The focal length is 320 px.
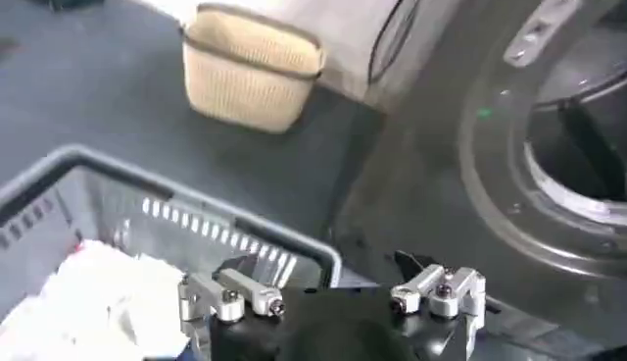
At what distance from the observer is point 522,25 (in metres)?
0.354

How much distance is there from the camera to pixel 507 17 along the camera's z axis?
35.9 cm

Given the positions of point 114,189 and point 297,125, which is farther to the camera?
point 297,125

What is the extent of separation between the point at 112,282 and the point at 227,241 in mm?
173

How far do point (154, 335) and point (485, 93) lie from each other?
0.531 m

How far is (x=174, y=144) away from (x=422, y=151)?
55.0 cm

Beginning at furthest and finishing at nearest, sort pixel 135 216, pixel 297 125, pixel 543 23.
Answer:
pixel 297 125, pixel 135 216, pixel 543 23

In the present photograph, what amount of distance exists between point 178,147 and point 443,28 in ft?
1.941

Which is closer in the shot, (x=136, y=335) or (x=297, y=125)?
(x=136, y=335)

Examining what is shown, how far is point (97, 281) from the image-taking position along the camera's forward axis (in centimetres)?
45.6

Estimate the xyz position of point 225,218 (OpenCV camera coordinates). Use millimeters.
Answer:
(-121, 53, 458)

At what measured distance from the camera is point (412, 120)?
0.466 m

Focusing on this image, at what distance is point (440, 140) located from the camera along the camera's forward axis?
45.8cm

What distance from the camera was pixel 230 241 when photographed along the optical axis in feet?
1.557

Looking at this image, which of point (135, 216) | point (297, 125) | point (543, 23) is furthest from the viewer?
point (297, 125)

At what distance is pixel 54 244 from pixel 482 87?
62.0 centimetres

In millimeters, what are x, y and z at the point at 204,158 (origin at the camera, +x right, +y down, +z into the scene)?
(-248, -52, 749)

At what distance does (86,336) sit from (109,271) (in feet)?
0.306

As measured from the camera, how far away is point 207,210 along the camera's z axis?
1.496ft

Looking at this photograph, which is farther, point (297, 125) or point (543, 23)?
point (297, 125)

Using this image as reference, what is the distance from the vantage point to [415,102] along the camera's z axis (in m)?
0.454

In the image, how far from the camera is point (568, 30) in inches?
13.72

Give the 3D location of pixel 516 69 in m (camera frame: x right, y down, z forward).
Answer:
(0.245, -0.133, 0.383)
